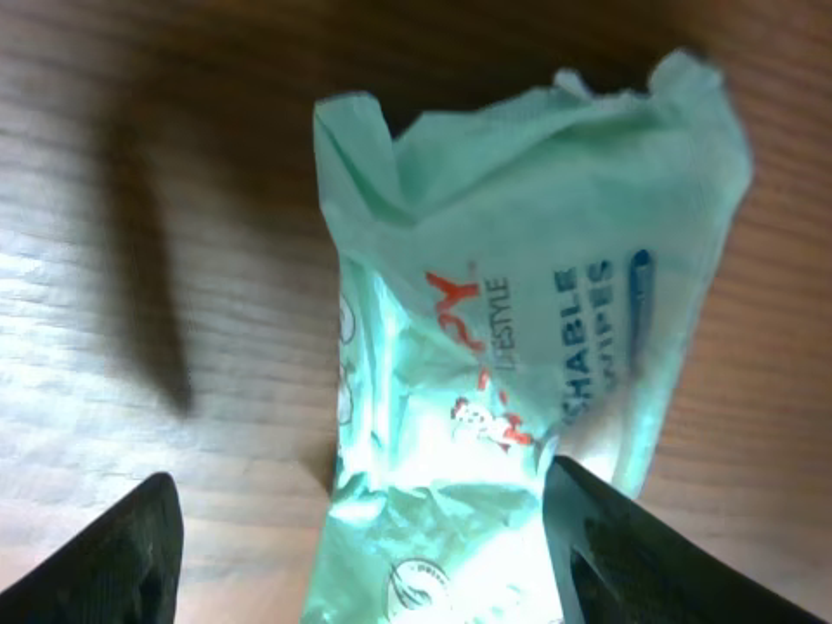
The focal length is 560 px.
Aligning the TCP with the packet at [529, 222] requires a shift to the right.
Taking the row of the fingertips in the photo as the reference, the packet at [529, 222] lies above it.
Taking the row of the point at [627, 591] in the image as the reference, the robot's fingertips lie above it.
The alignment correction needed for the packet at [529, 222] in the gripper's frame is 3.0cm right and 4.5cm up.
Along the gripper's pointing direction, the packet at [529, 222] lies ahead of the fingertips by 2.0cm.
